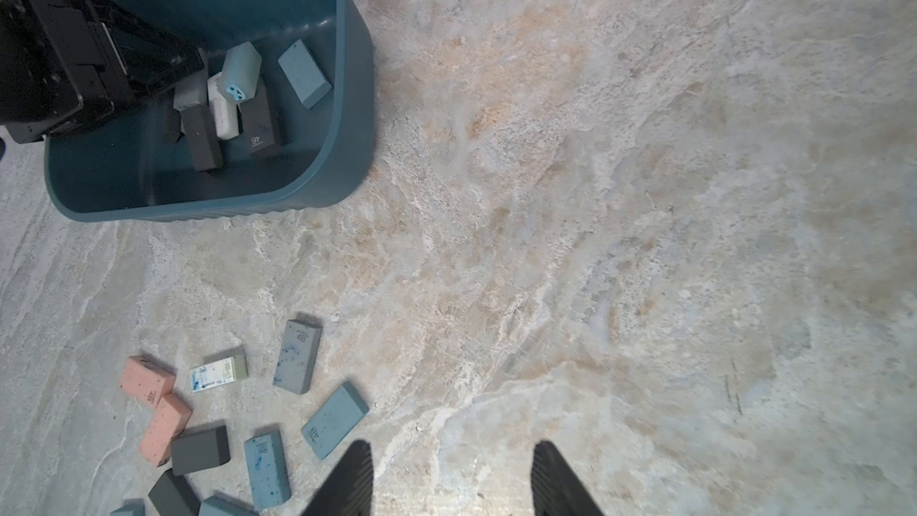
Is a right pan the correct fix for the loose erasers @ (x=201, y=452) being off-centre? no
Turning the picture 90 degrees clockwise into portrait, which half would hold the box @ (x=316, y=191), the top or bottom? top
